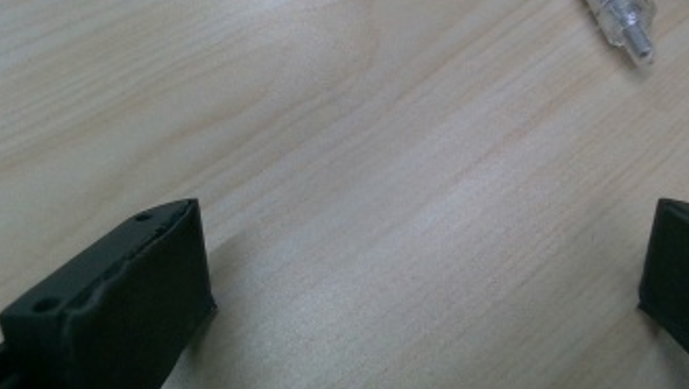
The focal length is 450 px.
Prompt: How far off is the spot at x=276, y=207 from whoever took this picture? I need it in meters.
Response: About 0.111 m

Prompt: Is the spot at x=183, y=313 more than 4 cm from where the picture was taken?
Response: Yes

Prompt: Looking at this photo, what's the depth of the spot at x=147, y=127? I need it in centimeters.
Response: About 12.4 cm

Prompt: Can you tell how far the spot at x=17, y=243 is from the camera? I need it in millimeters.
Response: About 112 mm

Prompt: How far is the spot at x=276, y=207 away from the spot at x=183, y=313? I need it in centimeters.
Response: About 3.8 cm

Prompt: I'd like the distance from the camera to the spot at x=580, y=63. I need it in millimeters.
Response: About 124 mm

